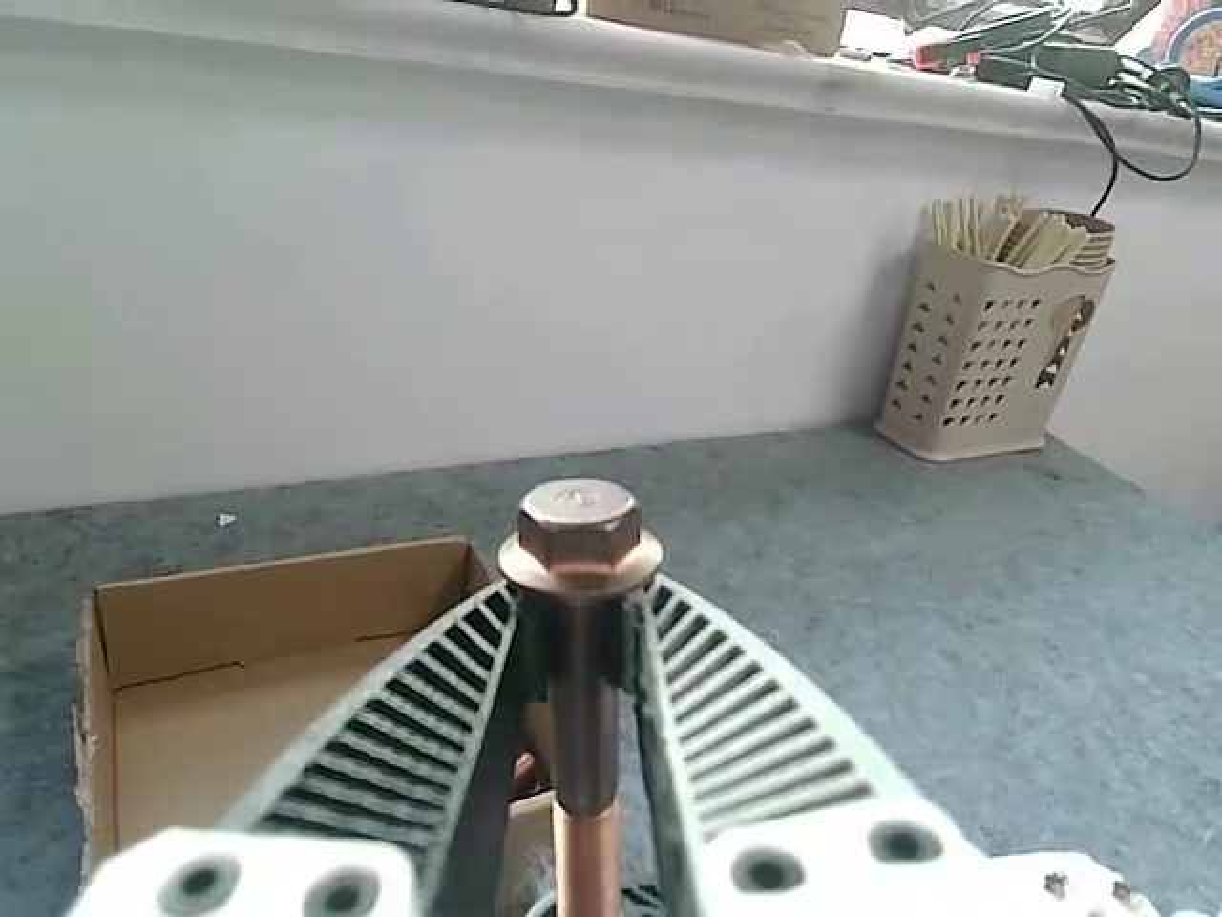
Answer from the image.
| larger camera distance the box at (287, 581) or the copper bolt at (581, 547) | the box |
